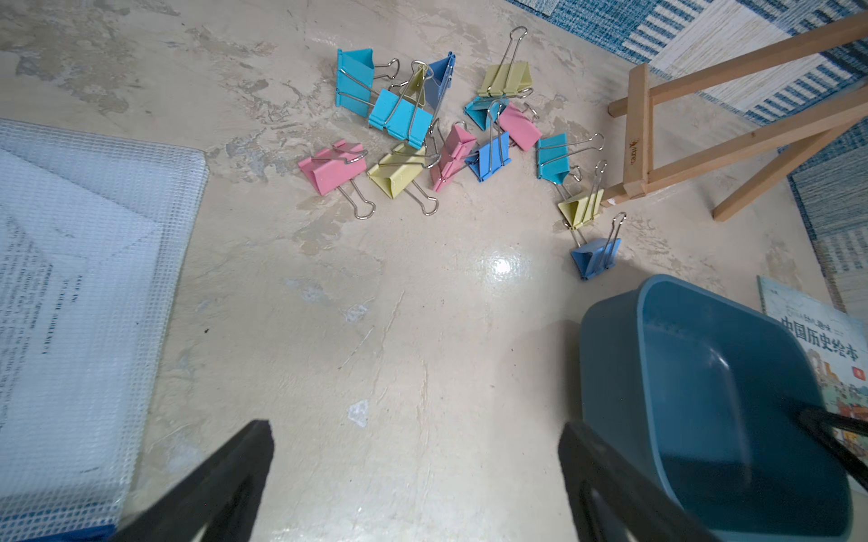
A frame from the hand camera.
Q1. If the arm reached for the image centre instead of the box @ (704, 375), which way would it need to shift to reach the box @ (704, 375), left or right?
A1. Right.

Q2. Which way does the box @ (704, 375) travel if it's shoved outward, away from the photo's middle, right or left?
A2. Right.

